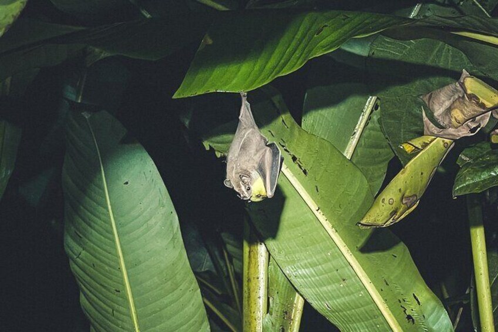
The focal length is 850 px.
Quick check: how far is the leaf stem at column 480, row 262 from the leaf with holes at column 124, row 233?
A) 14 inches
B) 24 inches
A) 14 inches
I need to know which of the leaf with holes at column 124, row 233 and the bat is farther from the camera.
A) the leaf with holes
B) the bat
A) the leaf with holes
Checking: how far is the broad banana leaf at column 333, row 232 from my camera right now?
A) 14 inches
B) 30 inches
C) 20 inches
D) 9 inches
B) 30 inches
